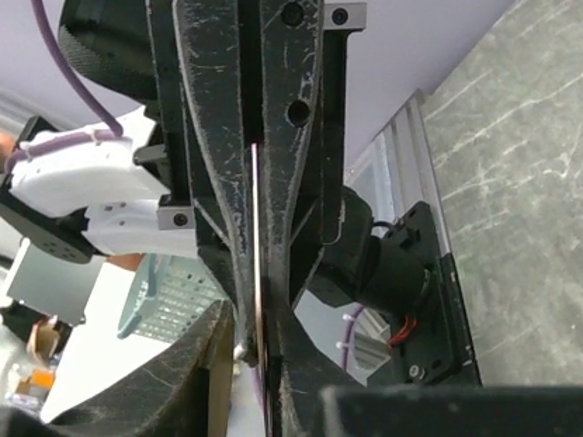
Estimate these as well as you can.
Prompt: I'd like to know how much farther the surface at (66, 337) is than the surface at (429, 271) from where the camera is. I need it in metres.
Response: 2.395

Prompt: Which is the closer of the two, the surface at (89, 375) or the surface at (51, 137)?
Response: surface at (51, 137)

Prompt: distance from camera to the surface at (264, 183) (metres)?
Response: 0.179

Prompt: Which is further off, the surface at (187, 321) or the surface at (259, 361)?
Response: surface at (187, 321)

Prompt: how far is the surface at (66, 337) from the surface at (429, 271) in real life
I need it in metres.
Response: 2.805

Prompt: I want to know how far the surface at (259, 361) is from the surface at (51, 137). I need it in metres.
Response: 0.369

